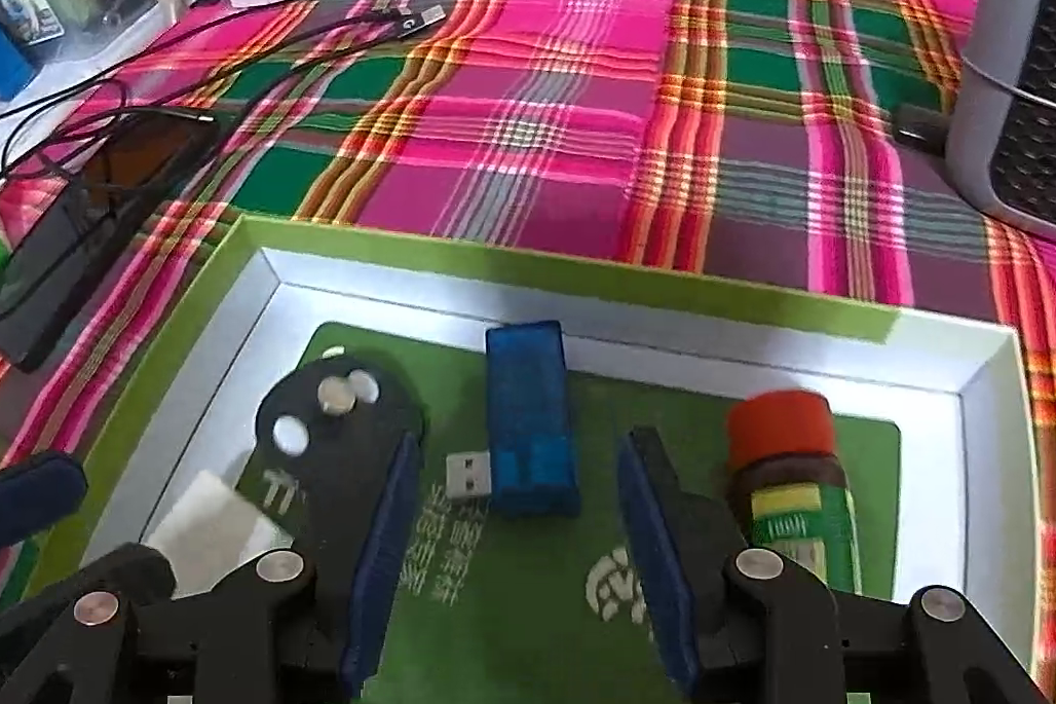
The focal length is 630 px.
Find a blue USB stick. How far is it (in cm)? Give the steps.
Location: (533, 419)
Endpoints: (529, 323), (535, 517)
Size in pixels = sqrt((535 - 529)**2 + (517 - 323)**2) = 194 px
True size ~ 5.3 cm
Distance from the camera = focal length * true size / size in pixels = 630 * 5.3 / 194 = 17.2 cm
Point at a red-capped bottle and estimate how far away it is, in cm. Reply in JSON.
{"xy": [795, 481], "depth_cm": 12.3}
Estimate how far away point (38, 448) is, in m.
0.189
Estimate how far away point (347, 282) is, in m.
0.205
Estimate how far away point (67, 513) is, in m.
0.121
